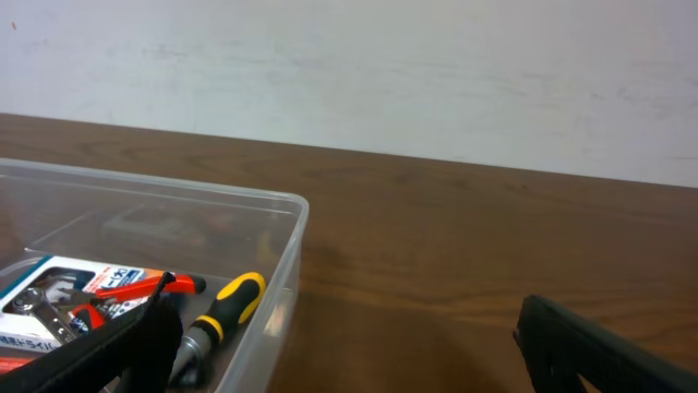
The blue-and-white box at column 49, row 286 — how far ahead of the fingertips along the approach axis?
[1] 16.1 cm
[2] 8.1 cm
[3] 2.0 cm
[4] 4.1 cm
1
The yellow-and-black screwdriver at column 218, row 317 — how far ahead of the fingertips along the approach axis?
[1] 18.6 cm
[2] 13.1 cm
2
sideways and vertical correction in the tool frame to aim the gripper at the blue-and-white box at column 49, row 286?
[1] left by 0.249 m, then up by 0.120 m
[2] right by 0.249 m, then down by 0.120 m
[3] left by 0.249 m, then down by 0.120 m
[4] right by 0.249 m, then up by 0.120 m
3
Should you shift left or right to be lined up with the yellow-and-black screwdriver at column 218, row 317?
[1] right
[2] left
2
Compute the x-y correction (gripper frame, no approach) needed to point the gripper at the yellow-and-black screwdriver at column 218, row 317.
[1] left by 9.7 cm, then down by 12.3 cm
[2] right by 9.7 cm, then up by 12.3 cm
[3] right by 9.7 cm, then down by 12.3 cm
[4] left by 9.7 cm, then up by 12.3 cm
1
